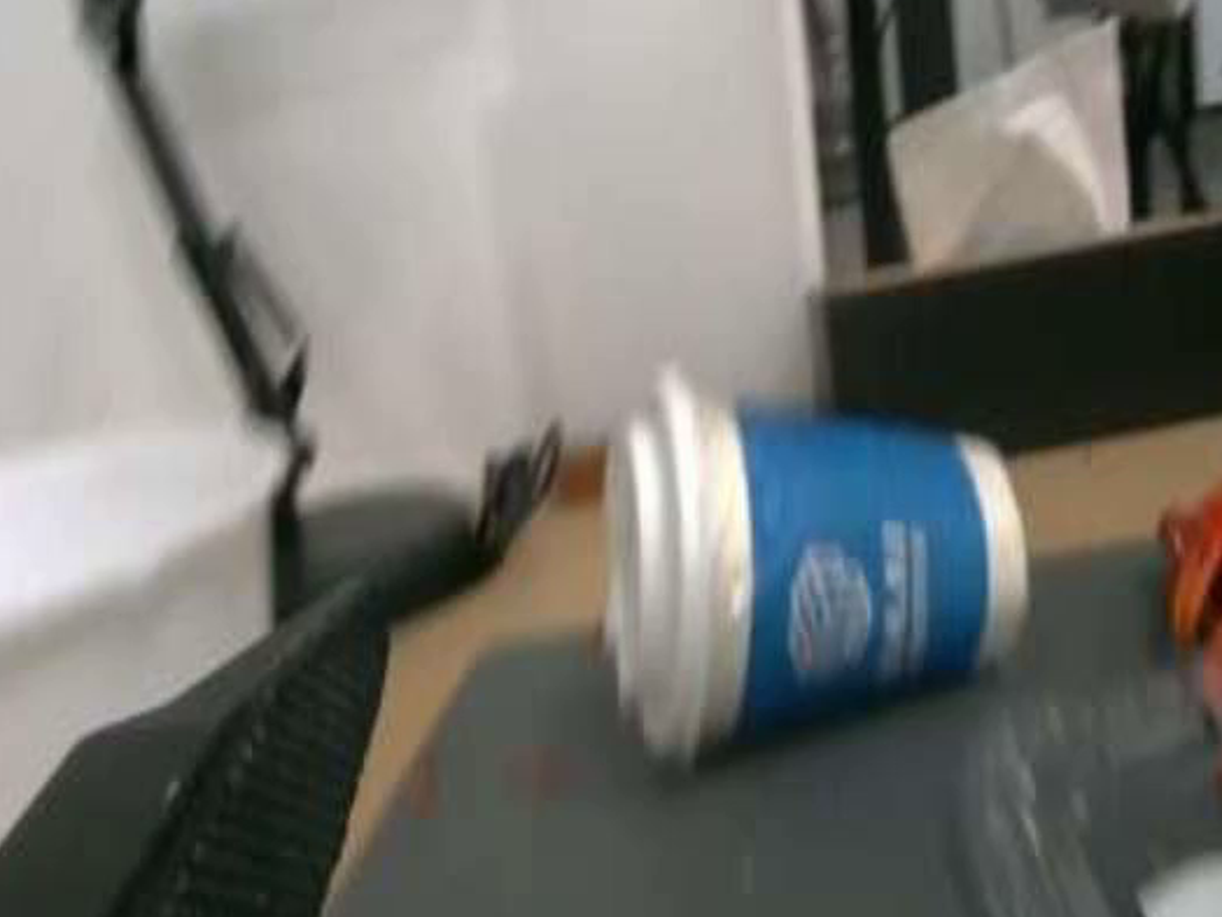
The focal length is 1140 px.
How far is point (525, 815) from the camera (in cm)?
34.3
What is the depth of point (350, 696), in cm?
11.2
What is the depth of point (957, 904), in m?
0.273
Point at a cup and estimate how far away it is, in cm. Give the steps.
Position in the image: (805, 565)
Endpoints: (609, 567), (1024, 567)
Span in the image = 1024 - 609 = 415 px
Actual span ≈ 12.9 cm
Distance from the camera = focal length × actual span / span in the image = 1140 × 12.9 / 415 = 35.4 cm
